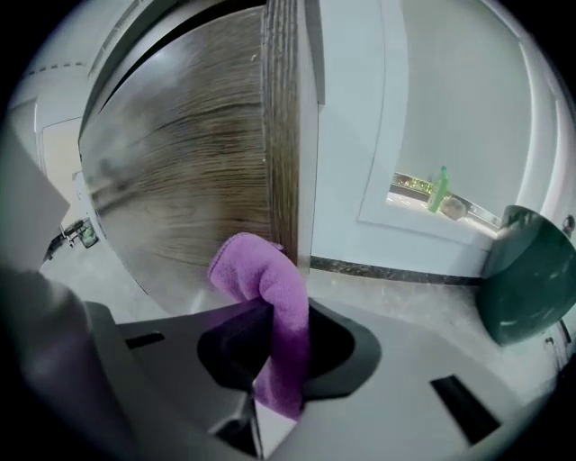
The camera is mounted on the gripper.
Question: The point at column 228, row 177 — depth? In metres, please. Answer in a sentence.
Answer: From the viewpoint of this photo, the point at column 228, row 177 is 0.081 m away.

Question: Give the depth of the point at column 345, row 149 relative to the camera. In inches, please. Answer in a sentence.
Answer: From the lens, the point at column 345, row 149 is about 16.8 in away.

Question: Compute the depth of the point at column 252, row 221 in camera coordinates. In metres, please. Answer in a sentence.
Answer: The estimated depth of the point at column 252, row 221 from the camera is 0.097 m.

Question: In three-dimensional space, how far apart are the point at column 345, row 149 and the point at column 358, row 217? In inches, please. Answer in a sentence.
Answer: The straight-line distance between the point at column 345, row 149 and the point at column 358, row 217 is 11.1 in.

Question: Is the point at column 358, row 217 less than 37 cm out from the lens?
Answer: Nope

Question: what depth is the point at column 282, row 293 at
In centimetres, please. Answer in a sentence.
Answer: Relative to the camera, the point at column 282, row 293 sits at a depth of 8.5 cm.

